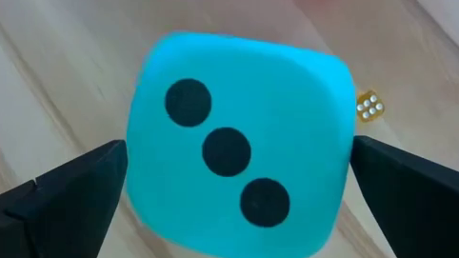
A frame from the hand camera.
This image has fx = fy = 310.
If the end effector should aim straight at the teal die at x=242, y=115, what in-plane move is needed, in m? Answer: Left by 0.002 metres, up by 0.015 metres.
